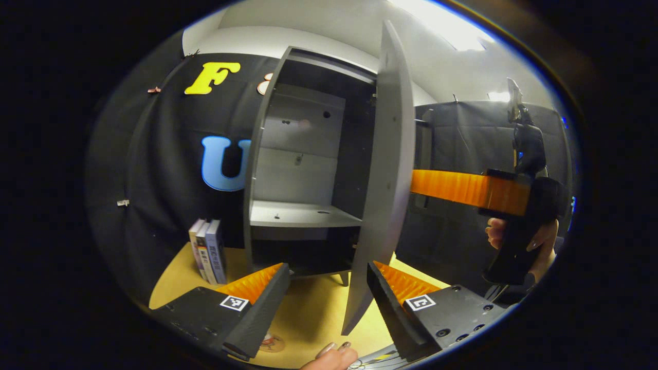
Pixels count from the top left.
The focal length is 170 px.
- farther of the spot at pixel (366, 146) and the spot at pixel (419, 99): the spot at pixel (419, 99)
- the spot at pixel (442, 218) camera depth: 0.926 m
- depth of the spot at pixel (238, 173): 0.744 m
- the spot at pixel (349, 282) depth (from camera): 0.585 m
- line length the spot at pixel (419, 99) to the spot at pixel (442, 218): 1.711 m
